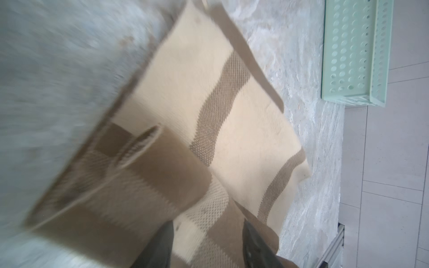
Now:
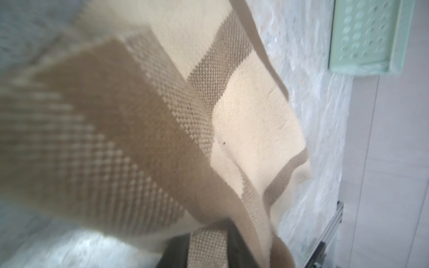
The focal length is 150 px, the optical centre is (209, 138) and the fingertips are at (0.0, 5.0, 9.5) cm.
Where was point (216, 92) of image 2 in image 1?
[225, 111]
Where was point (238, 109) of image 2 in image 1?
[241, 122]
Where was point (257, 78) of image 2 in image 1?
[255, 97]
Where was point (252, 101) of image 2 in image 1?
[253, 115]
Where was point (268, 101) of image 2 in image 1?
[265, 113]
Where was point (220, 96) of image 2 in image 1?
[228, 113]
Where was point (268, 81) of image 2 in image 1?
[265, 98]
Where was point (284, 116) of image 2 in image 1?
[280, 124]
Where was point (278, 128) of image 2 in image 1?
[275, 134]
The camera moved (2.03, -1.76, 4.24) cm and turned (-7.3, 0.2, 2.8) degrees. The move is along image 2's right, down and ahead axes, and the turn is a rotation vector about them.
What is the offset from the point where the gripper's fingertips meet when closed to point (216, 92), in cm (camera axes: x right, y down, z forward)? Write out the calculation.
Same point in image 1: (225, 111)
Lens distortion: small
Without the rotation = (225, 111) rotated by (7.3, -0.2, -2.8) degrees = (223, 90)
Disparity in x = 223 - 216 = 7 px, too small to triangulate
Estimated depth ≈ 12.5 cm
Right of the camera ≈ 0.6 cm
Down from the camera ≈ -3.6 cm
From the fingertips = (right, down, depth) - fingertips = (0.6, -3.6, 12.5) - (0.0, 5.0, 9.5) = (0.6, -8.6, 3.0) cm
Is that point where the fingertips would close? no
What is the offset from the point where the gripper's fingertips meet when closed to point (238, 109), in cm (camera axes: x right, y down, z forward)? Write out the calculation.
Same point in image 1: (241, 122)
Lens distortion: small
Without the rotation = (241, 122) rotated by (7.3, -0.2, -2.8) degrees = (240, 101)
Disparity in y = 101 - 109 = -8 px, too small to triangulate
Estimated depth ≈ 14.5 cm
Right of the camera = (x - centre x) · depth / focal length = (238 - 209) · 14.5 / 150 = 2.8 cm
Down from the camera = (y - centre y) · depth / focal length = (109 - 138) · 14.5 / 150 = -2.8 cm
From the fingertips = (right, down, depth) - fingertips = (2.8, -2.8, 14.5) - (0.0, 5.0, 9.5) = (2.8, -7.8, 5.0) cm
Is that point where the fingertips would close? no
